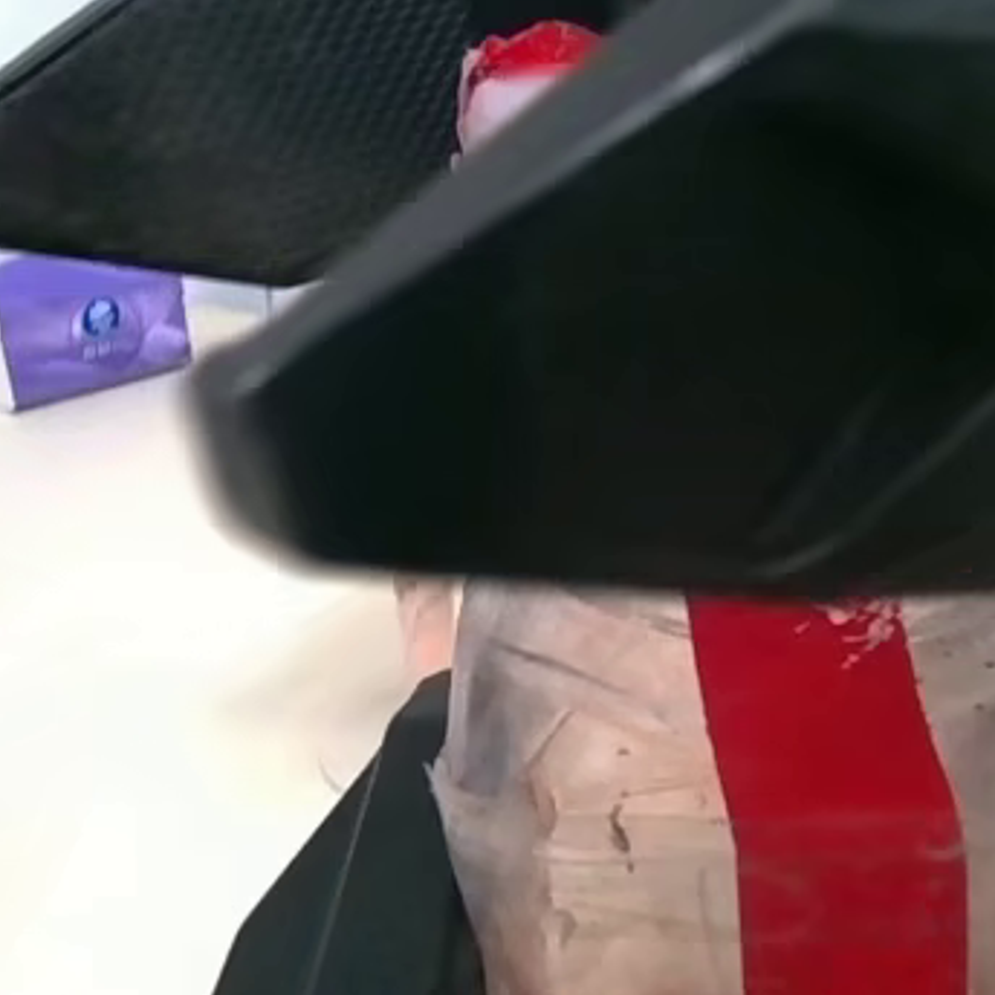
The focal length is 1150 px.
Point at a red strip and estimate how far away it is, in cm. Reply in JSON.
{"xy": [837, 788], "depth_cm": 5.8}
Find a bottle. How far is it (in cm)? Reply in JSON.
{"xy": [811, 869], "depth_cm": 5.8}
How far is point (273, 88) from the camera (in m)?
0.089
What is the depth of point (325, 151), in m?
0.093
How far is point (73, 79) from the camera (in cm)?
8.4
